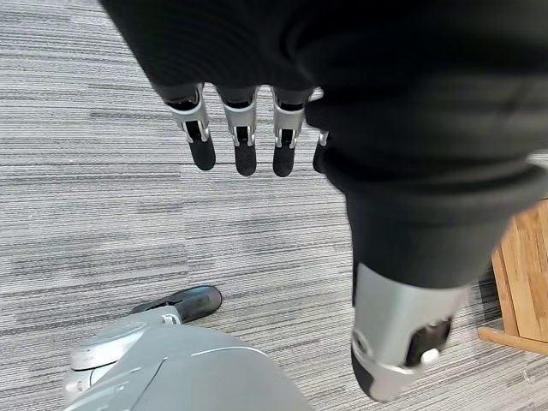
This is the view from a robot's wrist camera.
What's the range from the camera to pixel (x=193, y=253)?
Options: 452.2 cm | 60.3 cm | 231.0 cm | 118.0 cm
60.3 cm
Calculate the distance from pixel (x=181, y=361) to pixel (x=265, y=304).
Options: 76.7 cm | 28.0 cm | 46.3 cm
46.3 cm
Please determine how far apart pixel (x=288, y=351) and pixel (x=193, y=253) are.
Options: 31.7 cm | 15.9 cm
31.7 cm
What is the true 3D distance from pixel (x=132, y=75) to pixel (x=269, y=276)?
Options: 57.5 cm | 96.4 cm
57.5 cm
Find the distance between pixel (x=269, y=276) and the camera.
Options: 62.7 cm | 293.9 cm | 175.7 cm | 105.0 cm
62.7 cm
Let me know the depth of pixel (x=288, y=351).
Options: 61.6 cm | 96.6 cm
61.6 cm
